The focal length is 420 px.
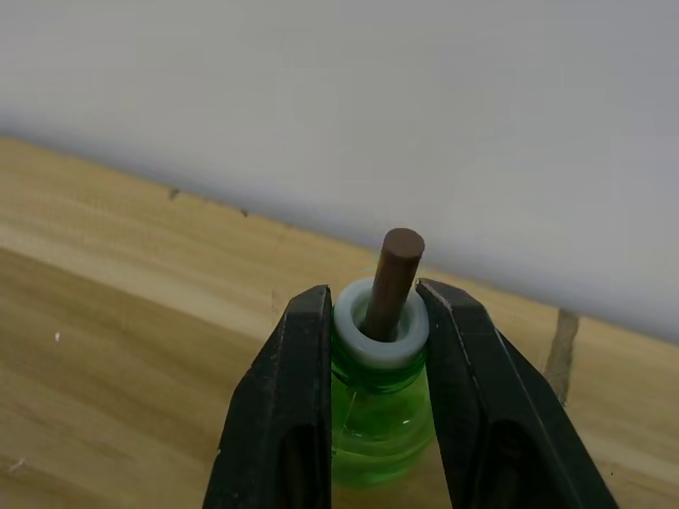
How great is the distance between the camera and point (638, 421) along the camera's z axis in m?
0.146

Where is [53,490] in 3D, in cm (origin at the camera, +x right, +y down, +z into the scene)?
(-8.3, 6.8, 11.9)

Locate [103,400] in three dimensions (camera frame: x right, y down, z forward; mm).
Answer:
(-78, 48, 136)

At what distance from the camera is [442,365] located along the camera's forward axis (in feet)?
0.260

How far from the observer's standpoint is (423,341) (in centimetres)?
8.5

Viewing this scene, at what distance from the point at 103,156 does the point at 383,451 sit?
0.650 feet

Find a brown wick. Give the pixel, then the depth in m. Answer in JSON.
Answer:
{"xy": [394, 278], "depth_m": 0.076}

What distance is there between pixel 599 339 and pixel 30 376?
0.213 m

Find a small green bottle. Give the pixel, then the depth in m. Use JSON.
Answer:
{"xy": [378, 419], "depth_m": 0.094}

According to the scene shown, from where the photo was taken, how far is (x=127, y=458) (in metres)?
0.126

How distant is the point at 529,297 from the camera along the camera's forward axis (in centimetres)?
18.6

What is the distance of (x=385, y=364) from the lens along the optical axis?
8.2cm

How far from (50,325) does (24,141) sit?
127 mm

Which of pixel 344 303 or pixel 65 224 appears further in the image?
pixel 65 224

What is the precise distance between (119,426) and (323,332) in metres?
0.096

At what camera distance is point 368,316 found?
0.284ft

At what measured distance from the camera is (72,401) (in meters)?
0.135

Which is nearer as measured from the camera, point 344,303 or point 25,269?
point 344,303

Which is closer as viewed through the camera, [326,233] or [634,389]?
[634,389]
